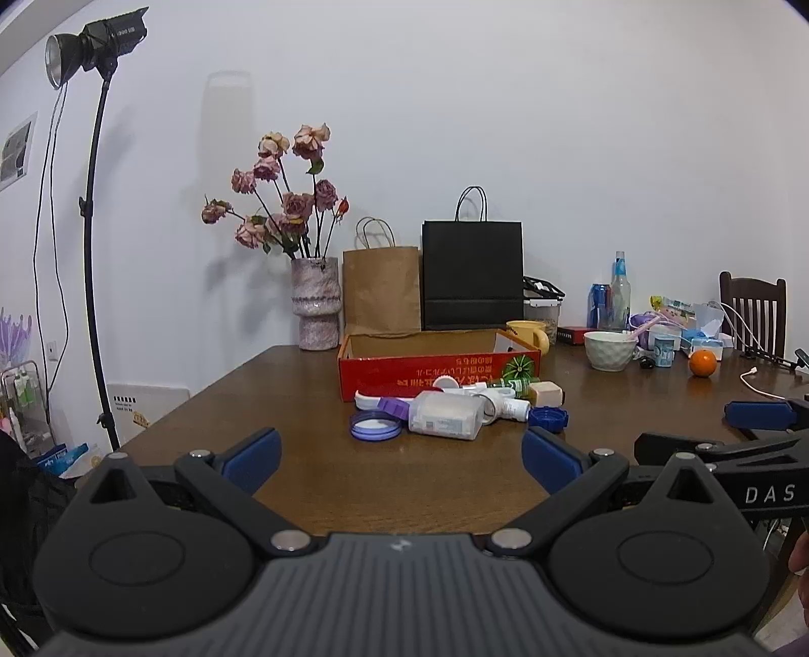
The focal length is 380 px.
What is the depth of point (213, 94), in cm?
94.7
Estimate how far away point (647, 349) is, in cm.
77.6
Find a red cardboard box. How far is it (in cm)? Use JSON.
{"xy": [411, 359], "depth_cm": 58.7}
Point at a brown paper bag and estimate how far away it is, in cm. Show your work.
Position in the image: (380, 279)
Endpoints: (343, 276), (419, 274)
Size in pixels = sqrt((419 - 343)^2 + (276 - 274)^2) = 76 px
Physical size ≈ 20.9 cm
Depth = focal length * physical size / size in pixels = 380 * 20.9 / 76 = 104.5 cm
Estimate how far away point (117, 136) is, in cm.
96.7
